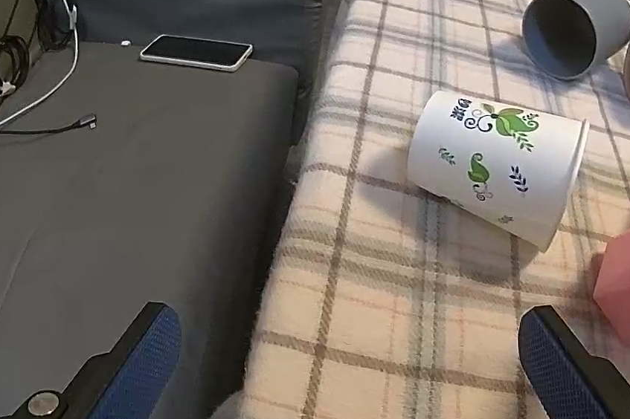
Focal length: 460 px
**If a robot cleared objects in order of distance from the camera, nearest first, would the phone be cleared before the white cup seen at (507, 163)? Answer in JSON.**
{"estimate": "no"}

**To help someone find the white cup, should I tell them to look left of the phone in the image? Answer in JSON.**
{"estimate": "no"}

**With the photo rotated by one half turn, is the phone to the right or left of the white cup? Answer in JSON.**
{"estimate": "right"}

**In image coordinates where y increases downward, which object has the bigger y value: the phone or the white cup? Answer in JSON.**
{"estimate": "the white cup"}

**With +z pointing forward from the camera, does the white cup have the greater z coordinate compared with the phone? Answer in JSON.**
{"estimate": "no"}

**Suppose the wrist-camera picture is spun 180 degrees. Of the phone or the white cup, which ends up closer to the image's top? Answer in JSON.**
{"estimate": "the white cup"}

